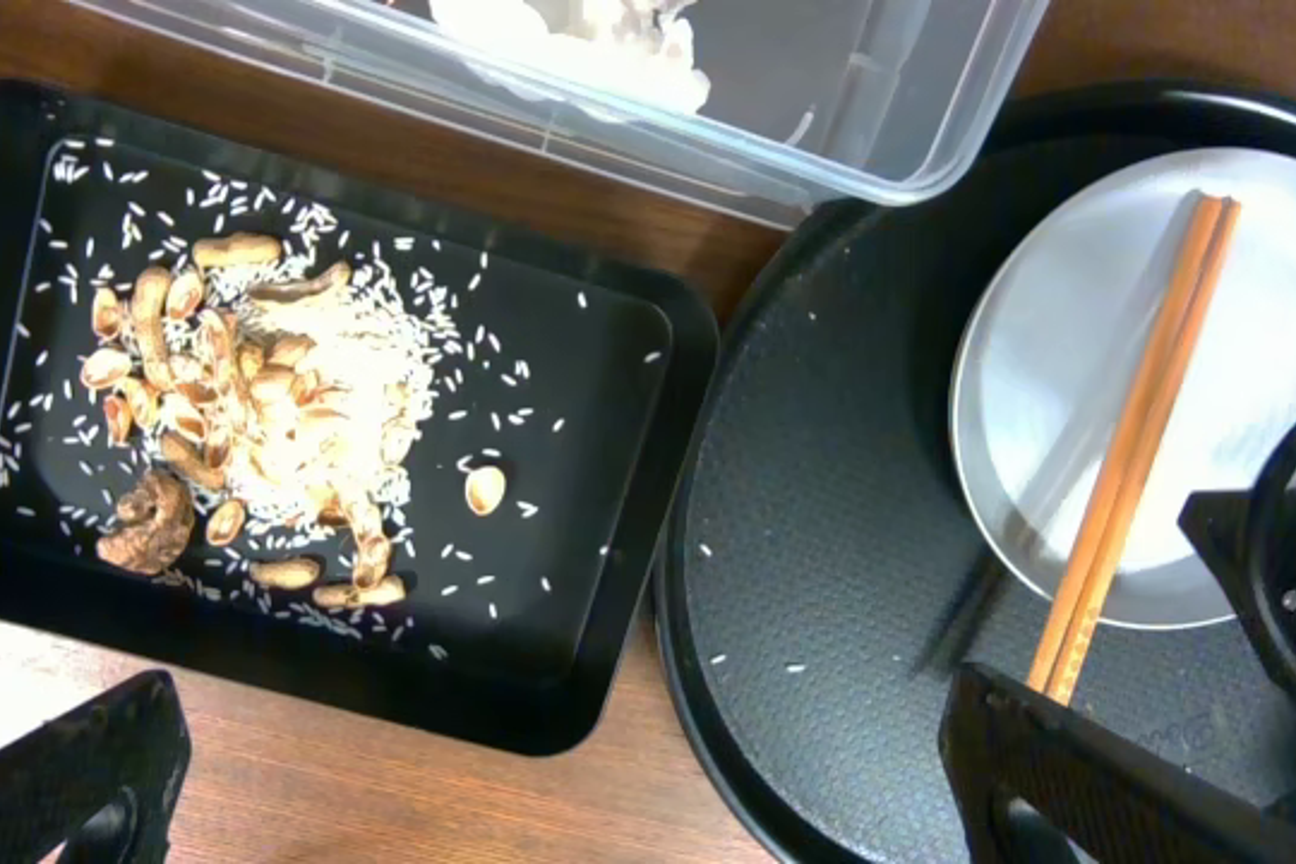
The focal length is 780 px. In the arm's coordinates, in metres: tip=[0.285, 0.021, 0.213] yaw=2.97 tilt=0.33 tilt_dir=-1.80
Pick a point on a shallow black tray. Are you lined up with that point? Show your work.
Shallow black tray: at (464, 673)
Where the gripper would land: (556, 446)
Offset right in the picture ≈ -0.038 m
Offset up in the picture ≈ -0.098 m
Picture right, in the arm's axes = (cos(yaw), sin(yaw)) = (cos(2.97), sin(2.97)) = (-0.985, 0.171)
Picture up, in the arm's axes = (-sin(yaw), cos(yaw)) = (-0.171, -0.985)
Move = offset right × picture right + offset up × picture up = -0.038 × (-0.985, 0.171) + (-0.098) × (-0.171, -0.985) = (0.054, 0.090) m
New position = tip + move = (0.285, 0.021) + (0.054, 0.090) = (0.339, 0.111) m
Distance to move = √(0.054² + 0.090²) = 0.105 m
Lined up (within 0.02 m)? 0.105 ≥ 0.02, so no
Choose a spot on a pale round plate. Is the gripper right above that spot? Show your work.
Pale round plate: at (1062, 320)
Where the gripper would land: (556, 446)
Offset right in the picture ≈ 0.203 m
Offset up in the picture ≈ 0.053 m
Picture right, in the arm's axes = (cos(yaw), sin(yaw)) = (cos(2.97), sin(2.97)) = (-0.985, 0.171)
Picture up, in the arm's axes = (-sin(yaw), cos(yaw)) = (-0.171, -0.985)
Move = offset right × picture right + offset up × picture up = 0.203 × (-0.985, 0.171) + 0.053 × (-0.171, -0.985) = (-0.209, -0.017) m
New position = tip + move = (0.285, 0.021) + (-0.209, -0.017) = (0.076, 0.004) m
Distance to move = √((-0.209)² + (-0.017)²) = 0.210 m
Lined up (within 0.02 m)? 0.210 ≥ 0.02, so no
